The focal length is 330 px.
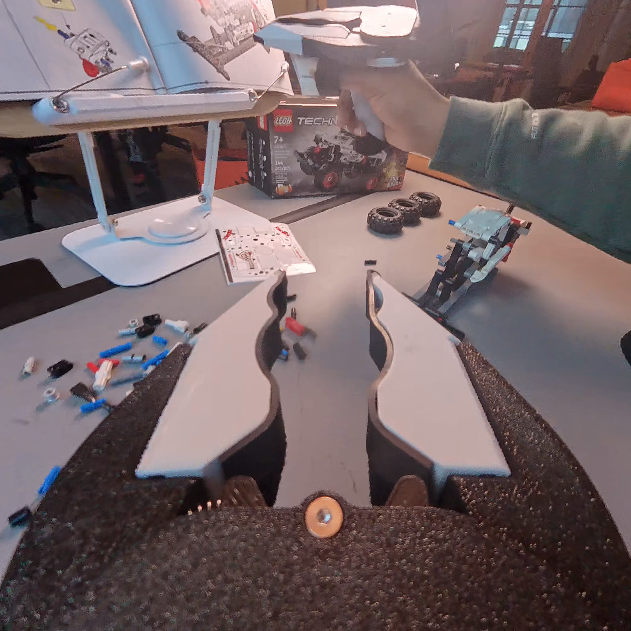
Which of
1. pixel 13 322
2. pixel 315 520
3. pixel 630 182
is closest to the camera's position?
pixel 315 520

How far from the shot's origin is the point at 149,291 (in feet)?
1.185

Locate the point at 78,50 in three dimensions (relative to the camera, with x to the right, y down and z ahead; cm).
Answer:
(-19.1, -21.6, 27.5)

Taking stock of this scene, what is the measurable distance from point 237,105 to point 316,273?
20.9 cm

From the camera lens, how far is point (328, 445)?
236mm

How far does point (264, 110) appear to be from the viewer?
417 mm

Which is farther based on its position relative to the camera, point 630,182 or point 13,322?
point 13,322

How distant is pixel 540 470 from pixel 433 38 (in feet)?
1.142

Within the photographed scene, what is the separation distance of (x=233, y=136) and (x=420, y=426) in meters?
2.302

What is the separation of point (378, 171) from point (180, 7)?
1.223 ft

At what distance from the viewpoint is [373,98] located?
1.035 ft

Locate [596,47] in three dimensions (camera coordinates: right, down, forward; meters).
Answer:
(3.500, -3.322, 3.802)

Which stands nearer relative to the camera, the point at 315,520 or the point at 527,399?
the point at 315,520

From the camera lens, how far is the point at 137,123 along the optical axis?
1.051 ft

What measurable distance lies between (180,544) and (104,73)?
1.234ft

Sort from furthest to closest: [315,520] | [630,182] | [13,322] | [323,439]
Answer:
[13,322] → [630,182] → [323,439] → [315,520]

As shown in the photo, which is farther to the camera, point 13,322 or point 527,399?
point 13,322

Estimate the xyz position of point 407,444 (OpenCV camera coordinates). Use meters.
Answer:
(0.019, 0.027, 0.067)

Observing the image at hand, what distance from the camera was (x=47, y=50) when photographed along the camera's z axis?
0.852 ft

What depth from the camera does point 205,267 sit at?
401 mm

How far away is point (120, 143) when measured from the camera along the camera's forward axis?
2.332m

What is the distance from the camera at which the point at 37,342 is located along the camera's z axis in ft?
0.982
